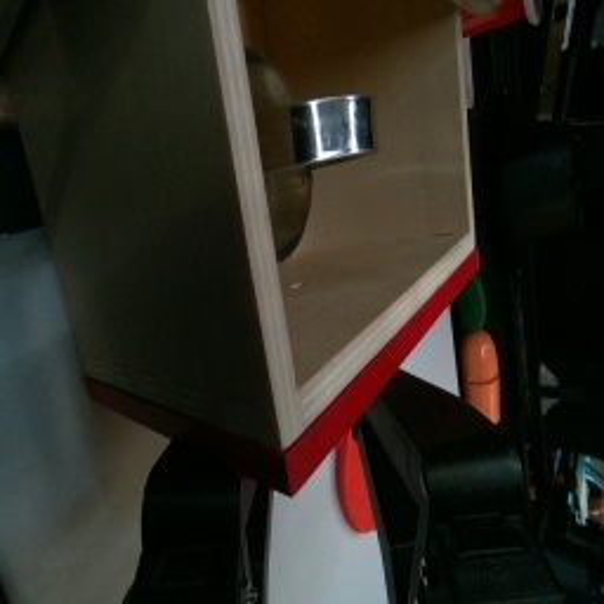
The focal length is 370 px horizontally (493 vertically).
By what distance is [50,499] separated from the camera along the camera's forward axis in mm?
96

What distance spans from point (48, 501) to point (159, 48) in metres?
0.092

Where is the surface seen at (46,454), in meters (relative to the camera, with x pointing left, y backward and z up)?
(0.067, -0.095, -0.030)

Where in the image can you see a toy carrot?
[480,373]

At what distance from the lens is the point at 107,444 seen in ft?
0.348

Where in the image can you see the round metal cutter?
(336, 126)

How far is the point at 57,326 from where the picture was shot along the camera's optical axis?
9.7 cm

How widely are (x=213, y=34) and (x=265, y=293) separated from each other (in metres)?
0.025

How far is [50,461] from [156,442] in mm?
29

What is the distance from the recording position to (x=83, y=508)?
10.2 cm

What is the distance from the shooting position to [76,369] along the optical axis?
0.328 ft

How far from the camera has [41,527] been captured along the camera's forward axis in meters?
0.094

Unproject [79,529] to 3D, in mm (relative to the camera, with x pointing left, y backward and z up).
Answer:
(61, -101, -47)

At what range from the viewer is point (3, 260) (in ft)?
0.292

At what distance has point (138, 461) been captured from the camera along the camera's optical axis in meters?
0.112
